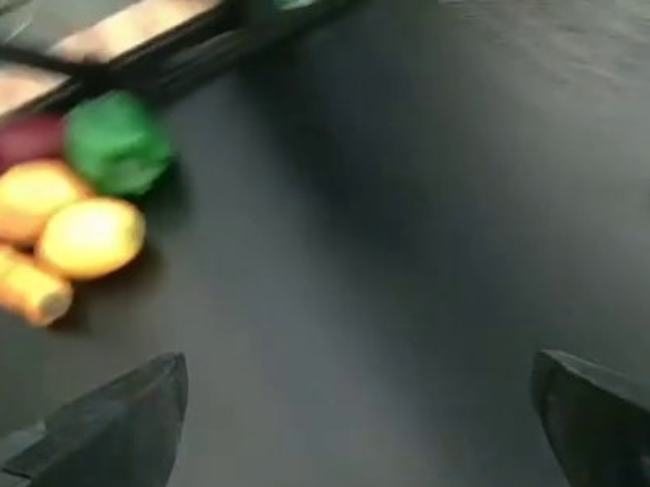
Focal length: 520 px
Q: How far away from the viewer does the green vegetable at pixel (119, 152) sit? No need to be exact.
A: 418 millimetres.
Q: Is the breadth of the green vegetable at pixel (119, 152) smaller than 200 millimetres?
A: Yes.
